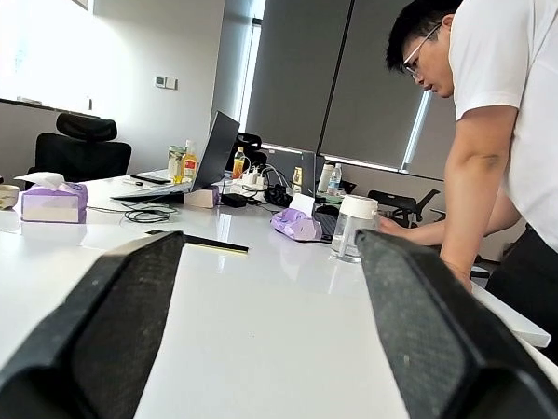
What's the distance from my viewpoint to the surface at 466,41? Roughly is fine.
approximately 56 cm
Looking at this photo, would you say the surface at 85,251 is nearer to the camera than the surface at 178,159? Answer yes or no.
yes
Length of the straight line joining the surface at 85,251 and the surface at 466,41? Roughly is fine.
approximately 80 cm
Does the surface at 490,54 or the surface at 200,331 sit farther from the camera?
the surface at 490,54
The surface at 551,46: more than 23 cm from the lens or not? Answer yes or no.
yes
What is the distance between the camera and the surface at 537,99? Roughly is fine.
approximately 50 cm
